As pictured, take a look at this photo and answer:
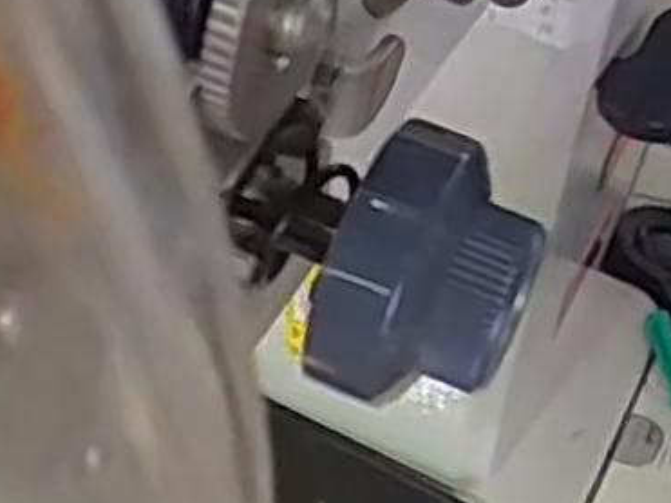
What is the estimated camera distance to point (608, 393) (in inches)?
21.47

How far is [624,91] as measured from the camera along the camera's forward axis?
359 mm

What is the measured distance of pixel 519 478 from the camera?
50.9 centimetres

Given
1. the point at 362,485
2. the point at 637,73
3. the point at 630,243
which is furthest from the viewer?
the point at 630,243

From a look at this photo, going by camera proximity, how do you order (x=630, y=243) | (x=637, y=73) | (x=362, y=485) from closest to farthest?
(x=637, y=73) < (x=362, y=485) < (x=630, y=243)

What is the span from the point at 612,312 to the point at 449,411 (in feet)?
0.34

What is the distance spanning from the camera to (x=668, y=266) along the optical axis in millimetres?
585

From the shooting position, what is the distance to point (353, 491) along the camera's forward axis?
48.8 centimetres

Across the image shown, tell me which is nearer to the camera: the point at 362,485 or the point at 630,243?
the point at 362,485

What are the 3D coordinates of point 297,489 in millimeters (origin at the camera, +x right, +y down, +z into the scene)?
(-14, 90, 489)

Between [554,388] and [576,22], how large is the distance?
0.783 ft

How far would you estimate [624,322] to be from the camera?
0.57 m

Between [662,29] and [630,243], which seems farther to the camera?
[630,243]

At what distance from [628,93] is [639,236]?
0.25 meters

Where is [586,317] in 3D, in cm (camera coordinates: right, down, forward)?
(11.0, 2.9, 56.8)

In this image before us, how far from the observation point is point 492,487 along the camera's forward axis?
0.51 m

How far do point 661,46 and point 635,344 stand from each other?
0.718ft

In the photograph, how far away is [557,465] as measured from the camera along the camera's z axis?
51.9 cm

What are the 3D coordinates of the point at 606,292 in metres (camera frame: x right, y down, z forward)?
(0.122, 0.018, 0.580)

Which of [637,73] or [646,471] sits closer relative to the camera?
[637,73]

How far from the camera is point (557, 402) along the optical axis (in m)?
0.54

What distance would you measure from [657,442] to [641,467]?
0.047 ft
